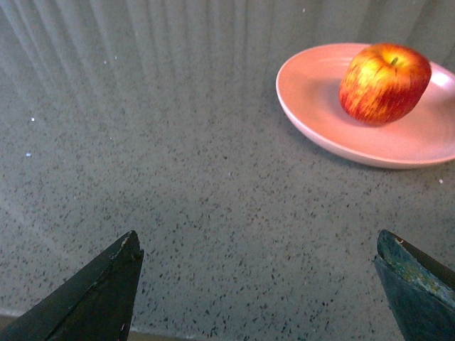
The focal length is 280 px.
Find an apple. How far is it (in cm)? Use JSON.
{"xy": [386, 79], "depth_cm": 23.5}
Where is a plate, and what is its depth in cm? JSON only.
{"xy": [419, 140], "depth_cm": 26.9}
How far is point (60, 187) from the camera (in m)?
0.24
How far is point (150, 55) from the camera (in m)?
0.39
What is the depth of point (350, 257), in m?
0.20
